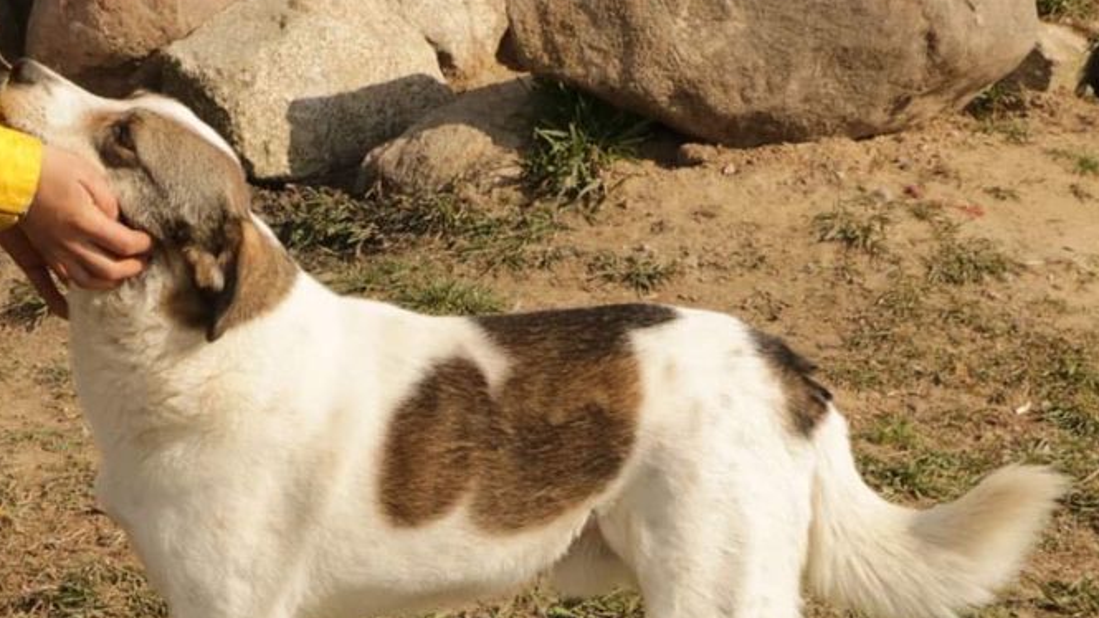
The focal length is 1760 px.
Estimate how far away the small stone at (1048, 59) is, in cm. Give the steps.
Edges: (1069, 26), (1034, 93)
Actual size ≈ 32.3 cm
Size in the image = √((1069 - 1034)² + (93 - 26)²) = 76 px
Depth = focal length × actual size / size in the image = 1760 × 32.3 / 76 = 748.0 cm
